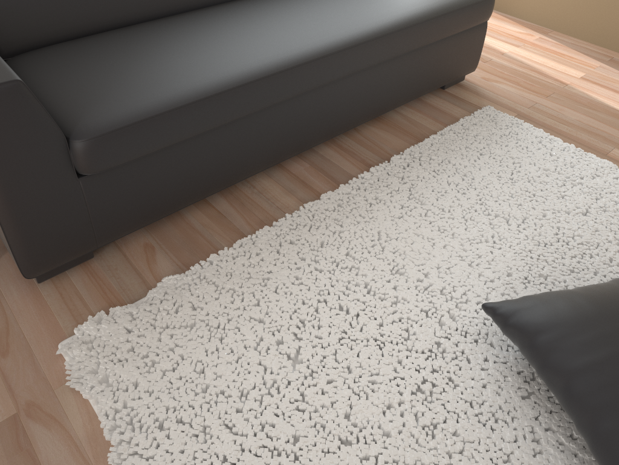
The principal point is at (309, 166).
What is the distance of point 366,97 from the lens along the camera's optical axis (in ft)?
7.09

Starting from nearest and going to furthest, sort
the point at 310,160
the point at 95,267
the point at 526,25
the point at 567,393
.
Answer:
the point at 567,393, the point at 95,267, the point at 310,160, the point at 526,25

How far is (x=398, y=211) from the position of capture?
1.85 meters

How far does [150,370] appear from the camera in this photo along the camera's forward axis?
1.32 metres

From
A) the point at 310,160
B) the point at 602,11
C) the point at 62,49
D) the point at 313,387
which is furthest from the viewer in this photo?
the point at 602,11

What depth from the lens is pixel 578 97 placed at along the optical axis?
263cm

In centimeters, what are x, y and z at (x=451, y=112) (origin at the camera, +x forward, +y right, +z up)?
(247, 66, 25)

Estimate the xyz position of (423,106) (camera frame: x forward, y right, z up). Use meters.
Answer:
(2.50, 0.54, 0.28)

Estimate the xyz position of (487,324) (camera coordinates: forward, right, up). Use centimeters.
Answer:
(148, 49, -44)

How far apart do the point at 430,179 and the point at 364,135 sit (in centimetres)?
40

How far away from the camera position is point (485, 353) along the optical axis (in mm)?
1402

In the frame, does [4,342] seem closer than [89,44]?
Yes

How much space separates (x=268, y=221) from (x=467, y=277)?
67 centimetres

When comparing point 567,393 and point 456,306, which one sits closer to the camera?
point 567,393

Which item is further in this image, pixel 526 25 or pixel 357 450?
pixel 526 25

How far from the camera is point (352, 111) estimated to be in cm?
214

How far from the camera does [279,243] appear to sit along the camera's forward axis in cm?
170

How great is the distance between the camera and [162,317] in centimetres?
145

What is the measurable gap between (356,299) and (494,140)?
3.49 feet

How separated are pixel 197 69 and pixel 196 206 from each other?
49cm

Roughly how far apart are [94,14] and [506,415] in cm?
174

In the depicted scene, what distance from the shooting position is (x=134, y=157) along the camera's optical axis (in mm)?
1509

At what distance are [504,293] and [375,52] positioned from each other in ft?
3.20
